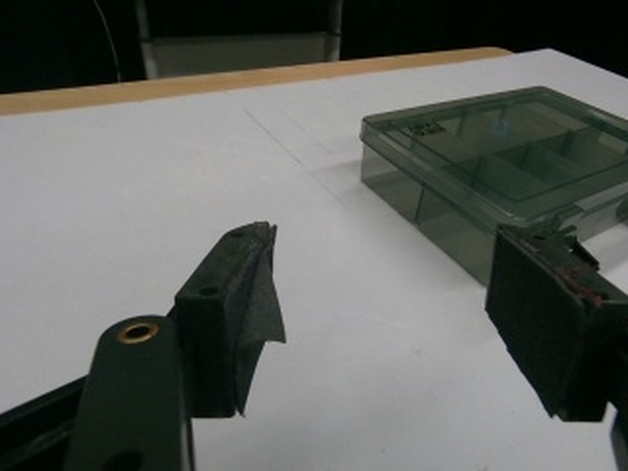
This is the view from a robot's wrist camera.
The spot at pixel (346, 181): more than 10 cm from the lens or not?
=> Yes
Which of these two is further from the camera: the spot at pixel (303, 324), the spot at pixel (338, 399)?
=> The spot at pixel (303, 324)
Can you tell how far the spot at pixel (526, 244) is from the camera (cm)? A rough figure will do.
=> 8 cm
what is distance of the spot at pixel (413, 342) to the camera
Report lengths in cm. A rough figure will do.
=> 20 cm
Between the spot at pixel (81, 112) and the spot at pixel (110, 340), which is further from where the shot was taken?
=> The spot at pixel (81, 112)
